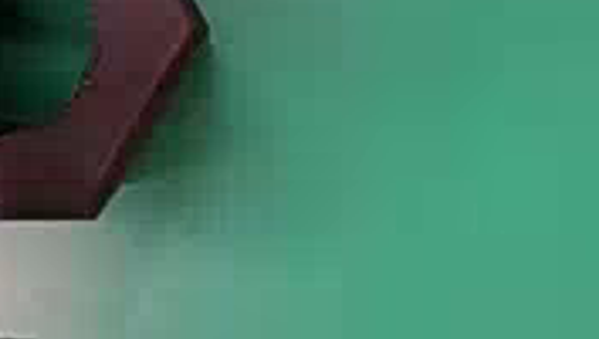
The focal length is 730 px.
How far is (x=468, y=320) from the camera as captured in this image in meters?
0.248

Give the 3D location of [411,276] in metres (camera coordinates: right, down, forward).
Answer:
(0.038, 0.036, 0.246)

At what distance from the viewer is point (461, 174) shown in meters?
0.242

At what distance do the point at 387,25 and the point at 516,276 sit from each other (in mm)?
96

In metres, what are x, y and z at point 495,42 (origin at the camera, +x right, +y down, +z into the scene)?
(0.065, -0.042, 0.236)

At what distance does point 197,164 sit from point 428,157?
75mm

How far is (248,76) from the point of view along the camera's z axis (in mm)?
236

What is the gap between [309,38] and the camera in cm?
23.5

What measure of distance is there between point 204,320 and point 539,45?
14.4cm

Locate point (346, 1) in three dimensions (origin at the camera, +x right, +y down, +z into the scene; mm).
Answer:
(16, -54, 234)

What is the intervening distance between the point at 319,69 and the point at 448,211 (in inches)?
2.52

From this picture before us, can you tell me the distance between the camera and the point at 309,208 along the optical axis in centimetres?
24.2

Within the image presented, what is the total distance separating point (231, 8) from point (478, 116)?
0.288 ft

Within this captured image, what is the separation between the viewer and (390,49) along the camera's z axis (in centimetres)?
23.6

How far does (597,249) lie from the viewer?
0.246 metres

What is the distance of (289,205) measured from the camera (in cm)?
24.2

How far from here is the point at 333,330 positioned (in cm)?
24.8
